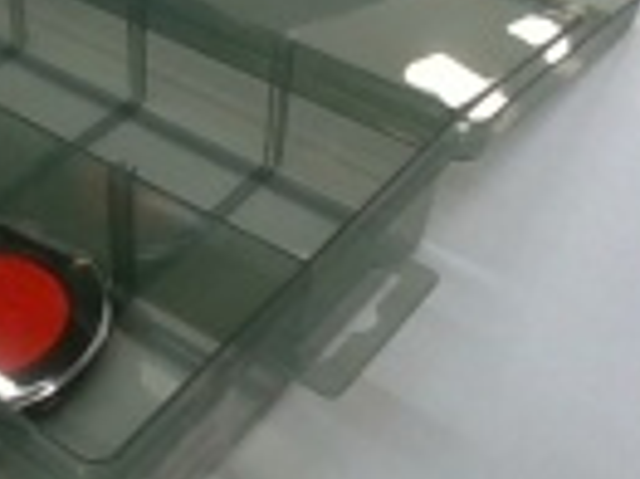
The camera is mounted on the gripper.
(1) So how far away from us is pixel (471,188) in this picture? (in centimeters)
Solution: 30.4 cm
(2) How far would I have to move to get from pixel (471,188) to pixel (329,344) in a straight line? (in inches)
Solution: 4.2 in
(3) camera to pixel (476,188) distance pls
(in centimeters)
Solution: 30.4 cm
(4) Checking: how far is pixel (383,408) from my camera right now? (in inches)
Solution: 9.6 in
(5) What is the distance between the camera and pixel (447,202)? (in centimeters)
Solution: 29.8 cm
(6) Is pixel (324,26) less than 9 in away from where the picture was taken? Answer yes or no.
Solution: no
